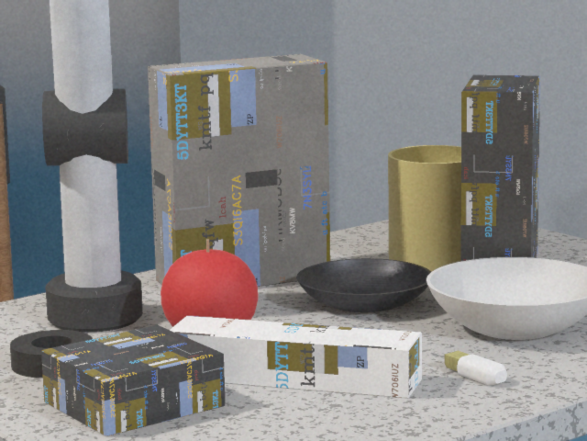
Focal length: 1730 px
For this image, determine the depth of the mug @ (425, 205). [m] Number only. 1.60
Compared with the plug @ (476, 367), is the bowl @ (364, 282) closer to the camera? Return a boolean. false
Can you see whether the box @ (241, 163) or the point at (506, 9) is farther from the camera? point at (506, 9)
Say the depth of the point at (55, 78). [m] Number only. 1.43
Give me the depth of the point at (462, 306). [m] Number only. 1.39
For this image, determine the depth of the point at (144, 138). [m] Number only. 3.62
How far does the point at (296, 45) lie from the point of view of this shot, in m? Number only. 4.82
